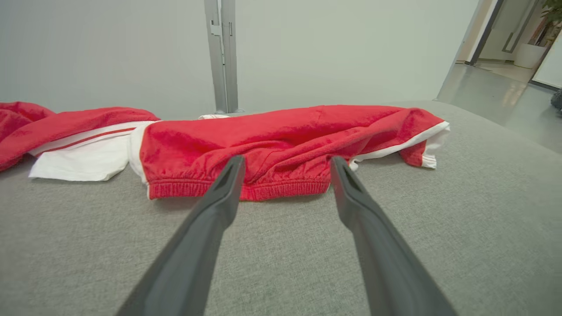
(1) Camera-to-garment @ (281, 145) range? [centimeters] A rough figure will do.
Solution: roughly 26 cm
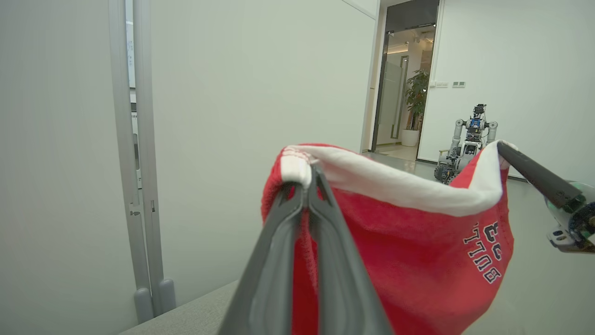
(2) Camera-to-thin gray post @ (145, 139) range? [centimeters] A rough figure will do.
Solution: roughly 58 cm
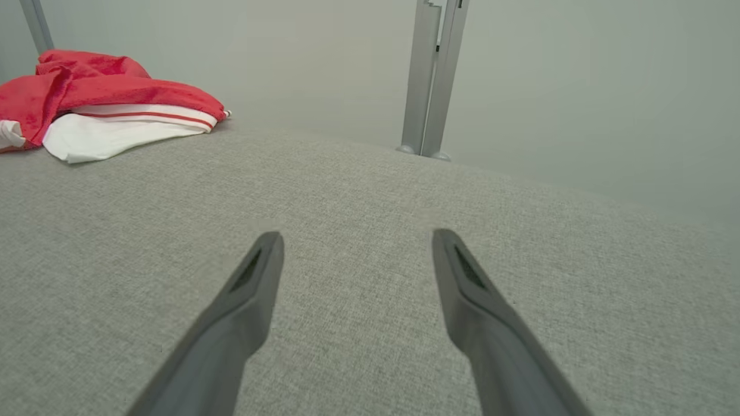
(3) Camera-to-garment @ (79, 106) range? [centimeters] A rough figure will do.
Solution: roughly 36 cm
